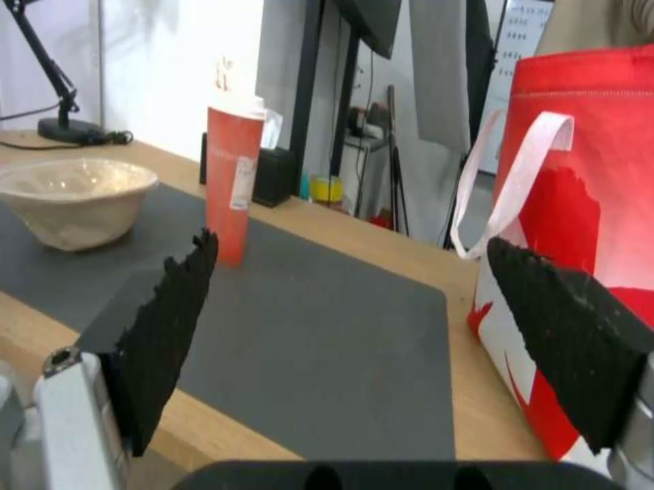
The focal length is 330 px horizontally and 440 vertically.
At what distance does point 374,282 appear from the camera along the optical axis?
56.1 cm

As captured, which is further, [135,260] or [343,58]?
[343,58]

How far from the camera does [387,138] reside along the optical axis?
2.613 meters

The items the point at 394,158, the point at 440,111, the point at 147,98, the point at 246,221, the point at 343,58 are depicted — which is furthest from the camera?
the point at 394,158

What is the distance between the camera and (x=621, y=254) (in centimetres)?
23.6

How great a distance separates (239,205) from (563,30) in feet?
3.025

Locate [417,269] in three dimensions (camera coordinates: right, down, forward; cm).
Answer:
(17.8, 4.0, 65.3)

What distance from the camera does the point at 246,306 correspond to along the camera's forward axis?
0.428m

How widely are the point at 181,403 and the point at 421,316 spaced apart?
1.157ft

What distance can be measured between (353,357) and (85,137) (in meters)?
0.859

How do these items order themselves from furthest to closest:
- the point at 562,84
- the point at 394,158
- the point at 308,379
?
1. the point at 394,158
2. the point at 308,379
3. the point at 562,84

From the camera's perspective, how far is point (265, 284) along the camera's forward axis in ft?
1.569

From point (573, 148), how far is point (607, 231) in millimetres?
54

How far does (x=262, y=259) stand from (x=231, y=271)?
0.200 ft

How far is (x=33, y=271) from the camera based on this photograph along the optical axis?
0.385m

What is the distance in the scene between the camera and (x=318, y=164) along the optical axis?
139.6cm

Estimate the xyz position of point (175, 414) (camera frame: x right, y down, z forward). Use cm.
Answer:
(-13.3, 11.3, 28.7)

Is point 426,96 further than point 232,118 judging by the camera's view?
Yes

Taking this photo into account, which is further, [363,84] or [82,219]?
[363,84]

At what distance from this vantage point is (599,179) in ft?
0.801

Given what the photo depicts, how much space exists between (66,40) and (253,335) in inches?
40.72

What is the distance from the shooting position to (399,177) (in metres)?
2.696

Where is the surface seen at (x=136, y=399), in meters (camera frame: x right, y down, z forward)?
(-0.043, 0.027, 0.075)
